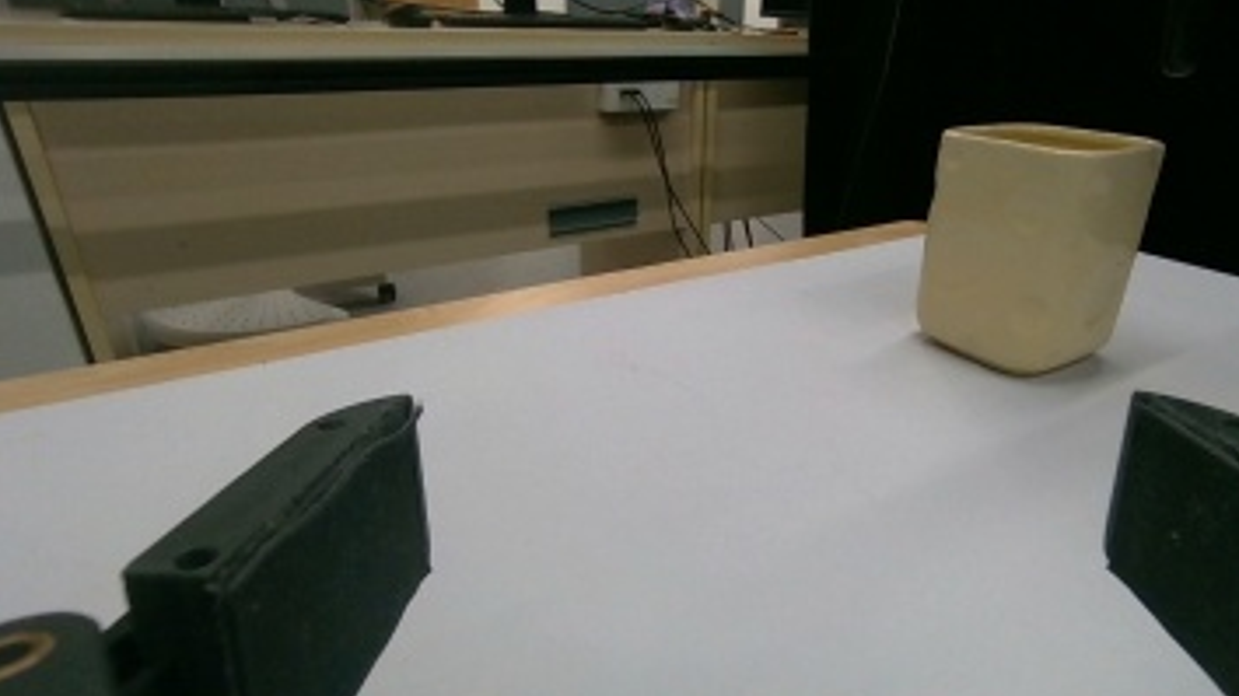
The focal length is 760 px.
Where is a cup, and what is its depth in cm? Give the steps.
Pixel: (1037, 239)
Edge pixels: (928, 234), (1133, 263)
Apparent span = √((1133 - 928)² + (263 - 234)²) = 207 px
True span ≈ 9.6 cm
Distance from the camera = focal length · true span / apparent span = 760 · 9.6 / 207 = 35.2 cm
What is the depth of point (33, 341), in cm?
114.8
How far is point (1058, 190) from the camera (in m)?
0.33
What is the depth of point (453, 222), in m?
1.46
